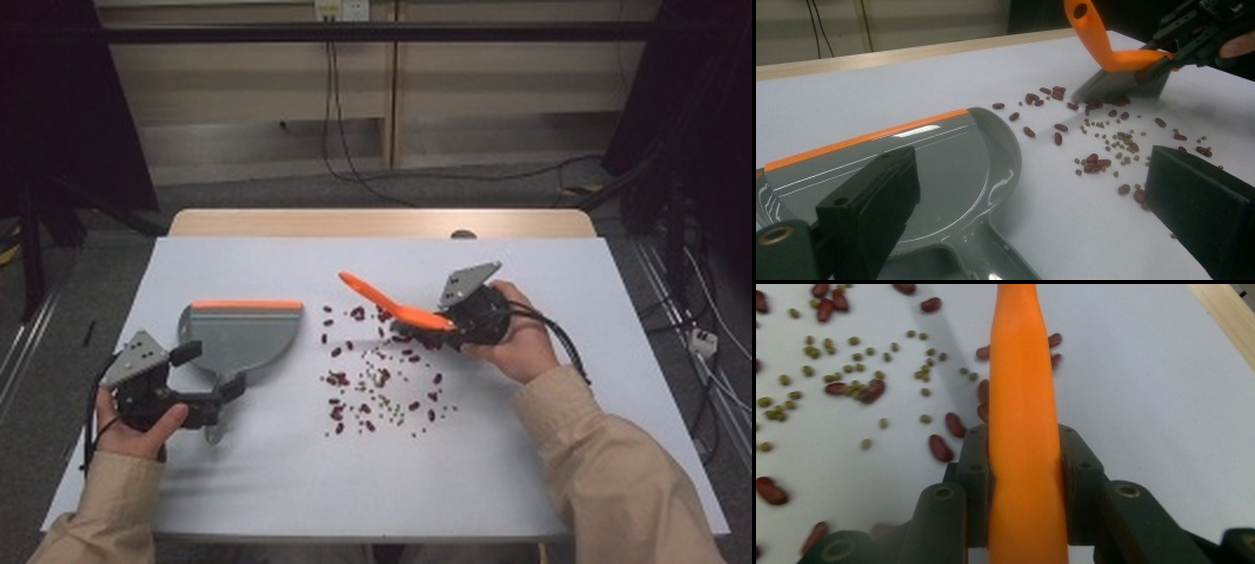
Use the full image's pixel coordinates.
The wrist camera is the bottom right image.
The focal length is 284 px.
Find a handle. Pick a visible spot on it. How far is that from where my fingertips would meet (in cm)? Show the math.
Where the fingertips would meet: pixel (1016, 447), depth ≈ 11.2 cm
Handle: pixel (1025, 406), depth ≈ 8.6 cm
Ahead = object depth − fingertip depth = 8.6 − 11.2 = -2.6 cm
Right of the fingertips ≈ 0.1 cm
Down from the fingertips ≈ -1.4 cm
Total distance = √(ahead² + right² + down²) = √((-2.6)² + 0.1² + (-1.4)²) = 3.0 cm
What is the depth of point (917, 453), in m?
0.144
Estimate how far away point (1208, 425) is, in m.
0.193
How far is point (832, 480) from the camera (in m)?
0.131
